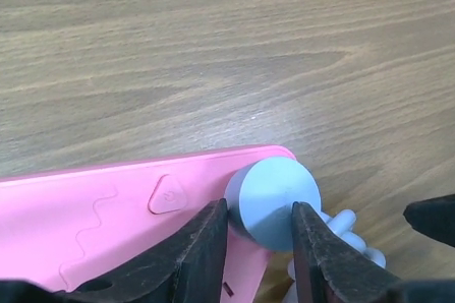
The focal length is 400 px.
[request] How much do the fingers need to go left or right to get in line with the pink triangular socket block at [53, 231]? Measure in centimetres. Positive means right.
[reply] -6.7
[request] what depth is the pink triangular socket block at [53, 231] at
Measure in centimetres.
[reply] 13.1
